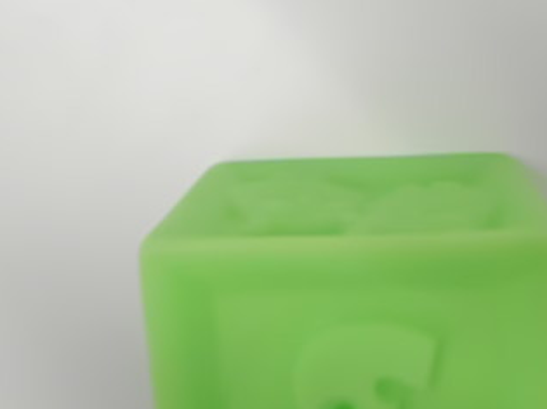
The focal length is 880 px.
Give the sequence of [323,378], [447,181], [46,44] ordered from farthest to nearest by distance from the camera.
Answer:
[46,44] > [447,181] > [323,378]

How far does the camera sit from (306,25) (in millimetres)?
154

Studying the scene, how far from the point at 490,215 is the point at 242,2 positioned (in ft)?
0.21

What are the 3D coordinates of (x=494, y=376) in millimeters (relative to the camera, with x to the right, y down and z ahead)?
(29, 22, 111)

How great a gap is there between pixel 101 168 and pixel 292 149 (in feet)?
0.11

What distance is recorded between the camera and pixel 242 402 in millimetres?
116

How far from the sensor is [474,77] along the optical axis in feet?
0.50

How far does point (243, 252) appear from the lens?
0.363 feet

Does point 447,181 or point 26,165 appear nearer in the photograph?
point 447,181

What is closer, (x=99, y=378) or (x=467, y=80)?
(x=467, y=80)

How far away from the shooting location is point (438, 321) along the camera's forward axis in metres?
0.11

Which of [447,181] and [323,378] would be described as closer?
[323,378]

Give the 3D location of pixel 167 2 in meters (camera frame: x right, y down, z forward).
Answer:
(-0.018, -0.035, 0.156)

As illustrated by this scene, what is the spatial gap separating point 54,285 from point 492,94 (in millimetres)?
88

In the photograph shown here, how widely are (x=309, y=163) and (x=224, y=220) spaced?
4.0 cm

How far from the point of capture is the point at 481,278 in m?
0.11

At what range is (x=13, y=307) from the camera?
172 millimetres

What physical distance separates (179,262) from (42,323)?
7.1 cm

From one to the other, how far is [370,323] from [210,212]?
0.03 meters

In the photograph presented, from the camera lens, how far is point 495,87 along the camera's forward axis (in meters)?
0.15

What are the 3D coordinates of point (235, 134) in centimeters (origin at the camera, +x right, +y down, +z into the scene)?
(-0.7, -1.3, 16.0)

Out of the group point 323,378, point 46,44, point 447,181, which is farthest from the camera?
point 46,44

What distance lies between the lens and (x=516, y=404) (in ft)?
0.36
